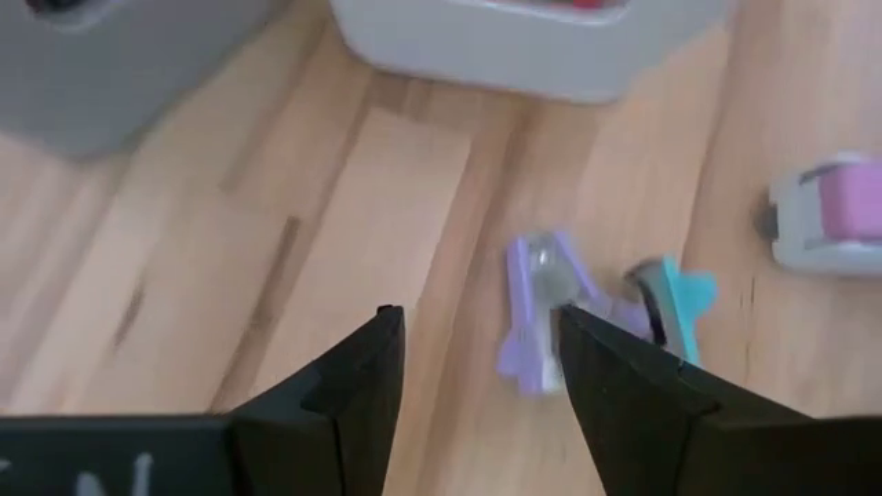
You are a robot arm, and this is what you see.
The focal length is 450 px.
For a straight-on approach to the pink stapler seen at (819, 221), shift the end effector 11.9 centimetres right and 1.4 centimetres up.
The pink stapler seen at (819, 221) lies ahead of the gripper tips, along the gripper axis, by 5.1 centimetres.
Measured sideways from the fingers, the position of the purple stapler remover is 2.6 centimetres right.
